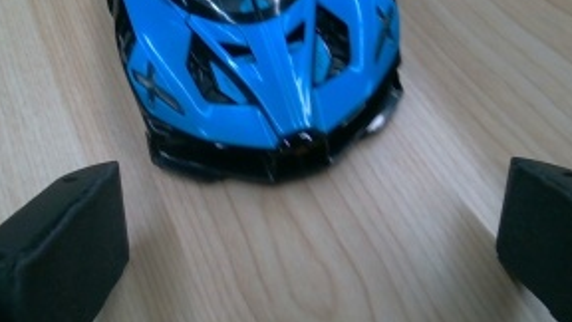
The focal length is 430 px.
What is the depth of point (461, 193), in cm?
10.7
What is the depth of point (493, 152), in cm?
11.2
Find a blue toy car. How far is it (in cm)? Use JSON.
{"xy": [251, 0], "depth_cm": 10.3}
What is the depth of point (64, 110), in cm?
11.8
